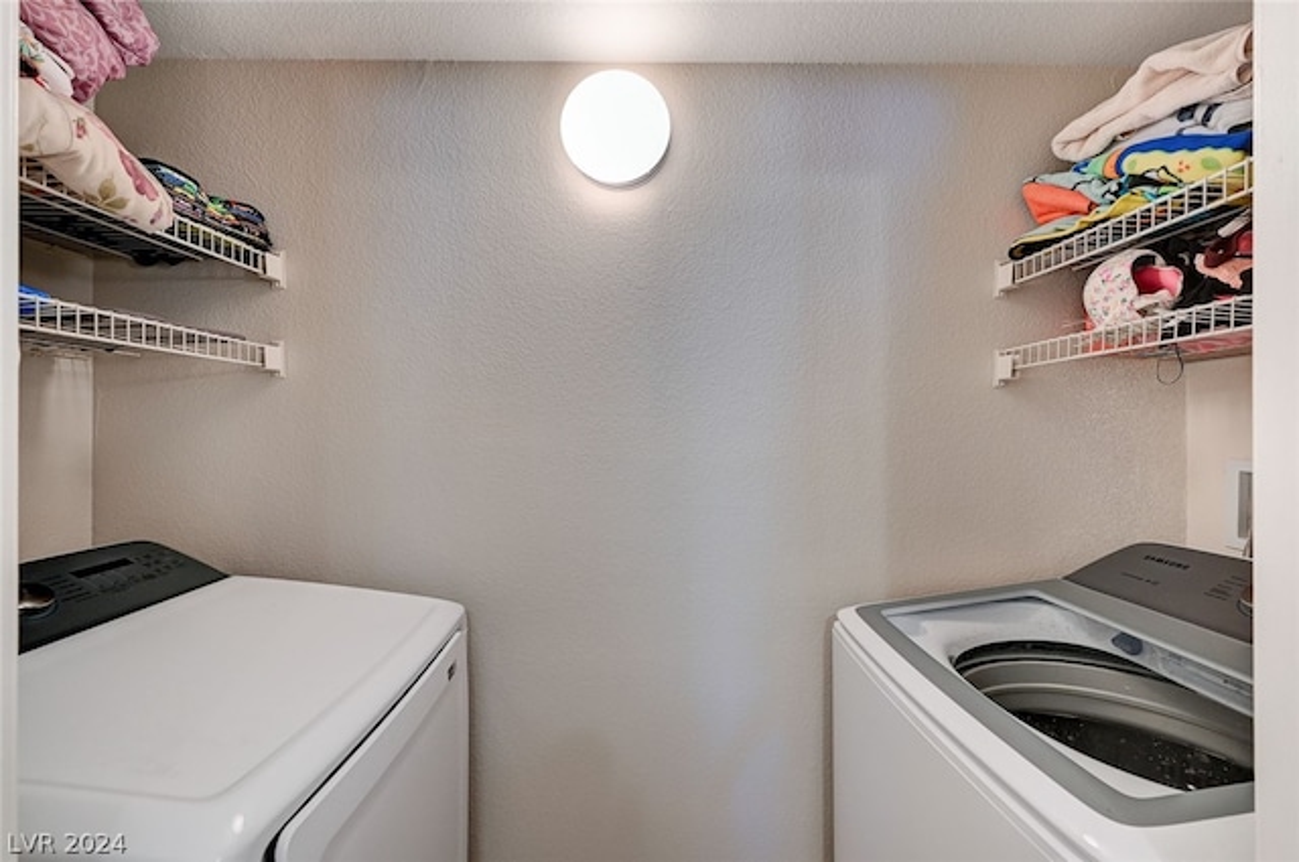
The scene depth at the white towel at (1166, 90) is ninety-eight centimetres.
